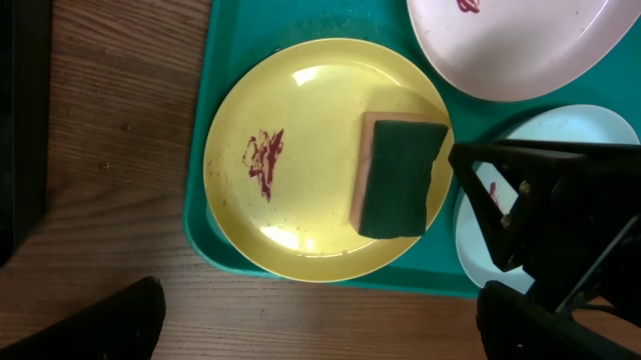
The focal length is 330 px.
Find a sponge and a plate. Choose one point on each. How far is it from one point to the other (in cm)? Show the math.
Sponge: at (404, 136), depth: about 22.5 cm
Plate: at (283, 139), depth: about 24.3 cm
Offset in the image plane: about 8.5 cm
Depth offset = 24.3 - 22.5 = 1.8 cm
Total distance = sqrt(offset in the image plane^2 + depth offset^2) = sqrt(8.5^2 + 1.8^2) = 8.7 cm
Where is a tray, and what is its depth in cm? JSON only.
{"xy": [256, 26], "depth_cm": 21.7}
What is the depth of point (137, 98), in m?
0.219
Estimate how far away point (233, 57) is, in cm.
22.0
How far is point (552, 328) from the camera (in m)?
0.066
